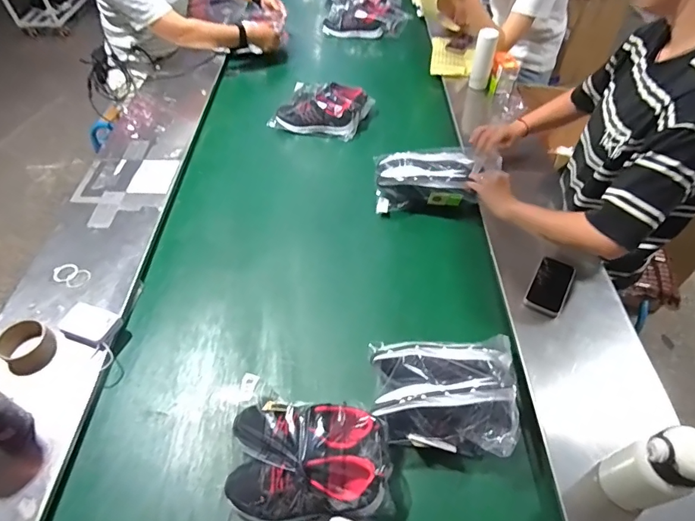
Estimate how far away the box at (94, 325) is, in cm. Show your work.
Endpoints: (64, 316), (116, 336)
Actual size ≈ 11.0 cm
Size in pixels = √((116 − 64)² + (336 − 316)²) = 56 px
Focal length ≈ 420 px
Depth = focal length × actual size / size in pixels = 420 × 11.0 / 56 = 82.5 cm
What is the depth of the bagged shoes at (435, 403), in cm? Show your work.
Endpoints: (370, 410), (519, 411)
Actual size ≈ 25.7 cm
Size in pixels = √((519 − 370)² + (411 − 410)²) = 149 px
Depth = focal length × actual size / size in pixels = 420 × 25.7 / 149 = 72.4 cm
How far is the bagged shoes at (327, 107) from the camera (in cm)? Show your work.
Endpoints: (268, 124), (374, 101)
Actual size ≈ 33.5 cm
Size in pixels = √((374 − 268)² + (124 − 101)²) = 108 px
Depth = focal length × actual size / size in pixels = 420 × 33.5 / 108 = 130.3 cm
